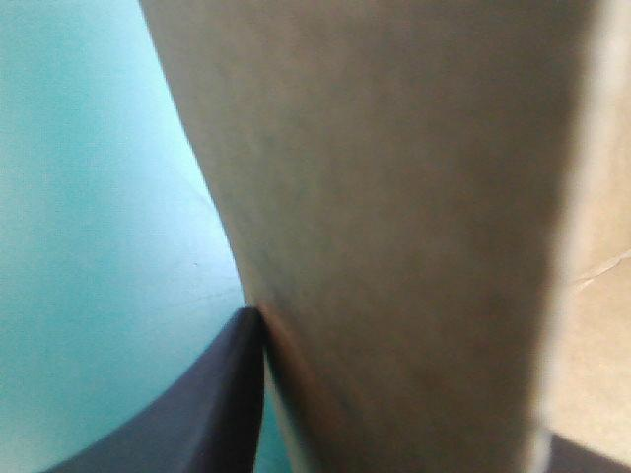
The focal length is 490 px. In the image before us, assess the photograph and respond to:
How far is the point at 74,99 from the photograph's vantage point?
0.38 metres

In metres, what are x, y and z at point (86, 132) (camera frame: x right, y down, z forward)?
(-0.172, -0.061, 0.375)

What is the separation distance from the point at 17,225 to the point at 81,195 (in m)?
0.04

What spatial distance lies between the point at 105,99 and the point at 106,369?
0.21 m

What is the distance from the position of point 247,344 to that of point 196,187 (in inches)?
11.46

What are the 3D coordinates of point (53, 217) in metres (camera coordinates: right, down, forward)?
(-0.182, 0.004, 0.348)

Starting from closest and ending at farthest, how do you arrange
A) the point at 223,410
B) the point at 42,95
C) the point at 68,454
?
1. the point at 223,410
2. the point at 68,454
3. the point at 42,95

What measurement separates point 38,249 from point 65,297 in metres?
0.04

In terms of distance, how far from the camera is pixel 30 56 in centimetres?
39.0

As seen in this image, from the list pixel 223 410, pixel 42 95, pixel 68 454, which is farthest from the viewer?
pixel 42 95

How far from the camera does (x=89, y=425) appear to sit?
0.31m

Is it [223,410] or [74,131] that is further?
[74,131]

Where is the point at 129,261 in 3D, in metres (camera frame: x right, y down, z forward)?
(-0.128, 0.035, 0.346)

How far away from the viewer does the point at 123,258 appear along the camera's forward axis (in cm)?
34.5

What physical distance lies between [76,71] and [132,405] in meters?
0.26

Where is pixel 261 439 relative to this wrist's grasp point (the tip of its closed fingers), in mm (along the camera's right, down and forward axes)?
(-34, 115, 196)

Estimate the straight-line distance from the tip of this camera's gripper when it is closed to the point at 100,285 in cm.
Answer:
26.2

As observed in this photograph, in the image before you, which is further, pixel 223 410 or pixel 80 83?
pixel 80 83

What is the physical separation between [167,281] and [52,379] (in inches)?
3.56

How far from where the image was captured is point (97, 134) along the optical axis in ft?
1.23

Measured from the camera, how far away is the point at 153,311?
0.34 metres

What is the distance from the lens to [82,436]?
0.995 feet

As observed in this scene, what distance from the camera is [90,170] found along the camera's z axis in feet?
1.20

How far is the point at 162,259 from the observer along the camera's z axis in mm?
350

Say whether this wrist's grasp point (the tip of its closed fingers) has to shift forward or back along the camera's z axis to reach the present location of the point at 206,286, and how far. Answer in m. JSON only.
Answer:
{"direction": "forward", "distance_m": 0.228}

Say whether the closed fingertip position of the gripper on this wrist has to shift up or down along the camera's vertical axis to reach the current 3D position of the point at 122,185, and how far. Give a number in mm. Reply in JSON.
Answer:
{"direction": "up", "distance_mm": 51}
